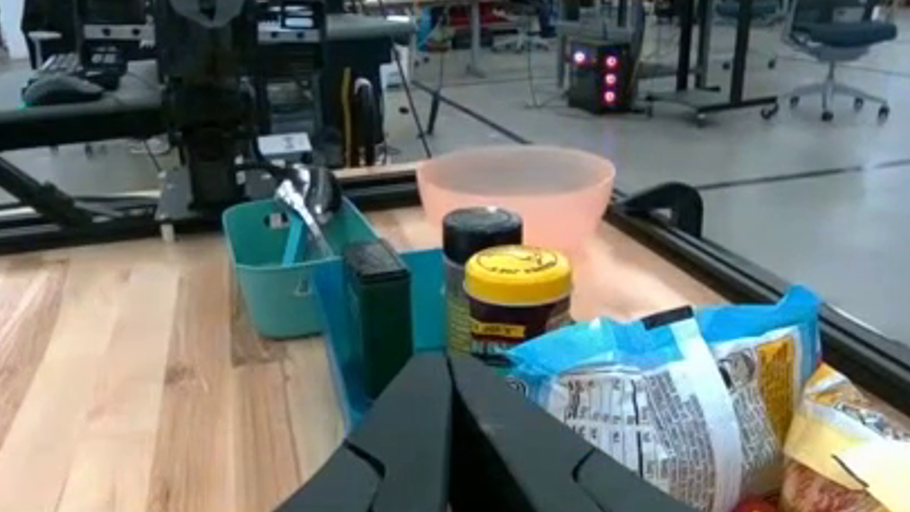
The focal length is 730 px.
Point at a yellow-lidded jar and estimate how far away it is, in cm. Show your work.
Location: (517, 277)
Edges: (470, 303), (569, 303)
Apparent size = 569 - 470 = 99 px
True size ~ 4.4 cm
Depth = focal length * true size / apparent size = 730 * 4.4 / 99 = 32.4 cm
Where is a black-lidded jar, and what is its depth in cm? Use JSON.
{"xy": [481, 227], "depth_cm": 39.4}
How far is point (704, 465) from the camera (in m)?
0.21
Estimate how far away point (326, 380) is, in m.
0.46
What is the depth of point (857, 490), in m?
0.18
